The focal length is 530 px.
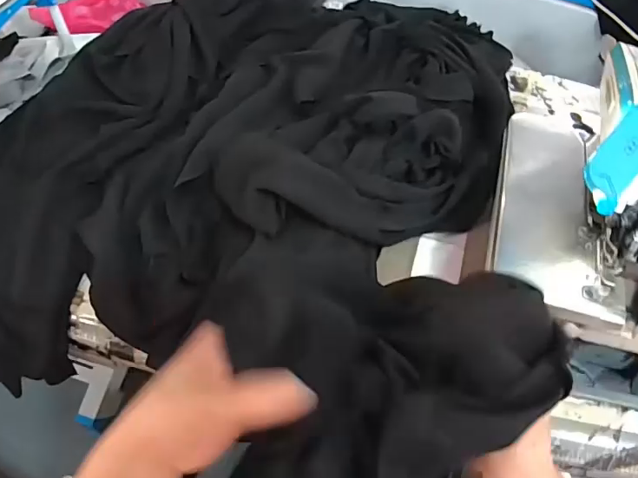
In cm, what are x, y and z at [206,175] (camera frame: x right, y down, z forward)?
(-11.3, -6.5, 52.8)

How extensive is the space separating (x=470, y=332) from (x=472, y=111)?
38.7 centimetres

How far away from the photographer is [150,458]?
0.860 ft

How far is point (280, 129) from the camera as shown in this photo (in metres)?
0.572

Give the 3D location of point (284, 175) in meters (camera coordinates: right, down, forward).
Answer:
(-0.031, -0.058, 0.486)

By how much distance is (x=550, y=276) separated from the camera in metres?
0.398

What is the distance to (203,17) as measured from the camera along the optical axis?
69.1cm

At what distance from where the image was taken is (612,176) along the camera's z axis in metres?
0.293

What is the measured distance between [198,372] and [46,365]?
345mm

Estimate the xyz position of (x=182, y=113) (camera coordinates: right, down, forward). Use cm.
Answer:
(-16.3, -15.5, 62.0)

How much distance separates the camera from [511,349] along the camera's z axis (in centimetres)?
26.7

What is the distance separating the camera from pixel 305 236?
0.486 m

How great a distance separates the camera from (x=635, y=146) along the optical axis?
0.958 feet

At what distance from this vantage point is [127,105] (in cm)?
60.7
